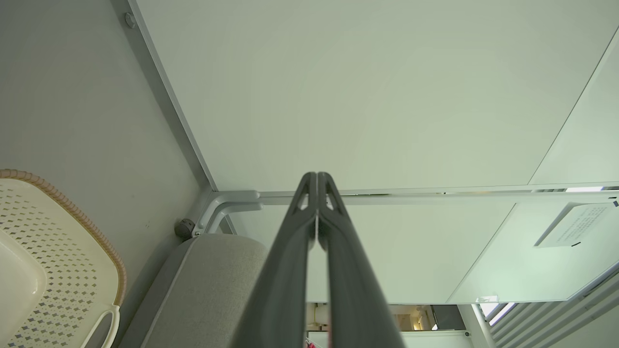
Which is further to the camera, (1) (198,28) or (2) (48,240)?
(1) (198,28)

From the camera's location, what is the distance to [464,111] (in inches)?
24.38

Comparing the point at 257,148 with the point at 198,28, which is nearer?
the point at 198,28

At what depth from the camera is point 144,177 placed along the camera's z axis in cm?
61.0

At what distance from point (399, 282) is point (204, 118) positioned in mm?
1172

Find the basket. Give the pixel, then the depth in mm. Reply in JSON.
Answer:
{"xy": [53, 261], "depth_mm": 358}

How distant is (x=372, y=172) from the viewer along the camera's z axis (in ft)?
2.569

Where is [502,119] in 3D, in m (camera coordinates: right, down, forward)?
(0.516, -0.131, 0.621)

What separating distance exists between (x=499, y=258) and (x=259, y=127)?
1.154 metres

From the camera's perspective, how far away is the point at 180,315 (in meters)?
0.492

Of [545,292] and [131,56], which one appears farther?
[545,292]

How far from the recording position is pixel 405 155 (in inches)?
28.84

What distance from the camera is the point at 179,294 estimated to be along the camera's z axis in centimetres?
52.9

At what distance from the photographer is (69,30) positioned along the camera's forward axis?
1.372 feet

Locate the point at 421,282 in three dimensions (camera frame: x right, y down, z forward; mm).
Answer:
(563, 582, 1183)

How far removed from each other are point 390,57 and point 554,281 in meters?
1.454

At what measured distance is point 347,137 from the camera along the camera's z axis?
701 mm

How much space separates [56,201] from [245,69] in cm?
44.3
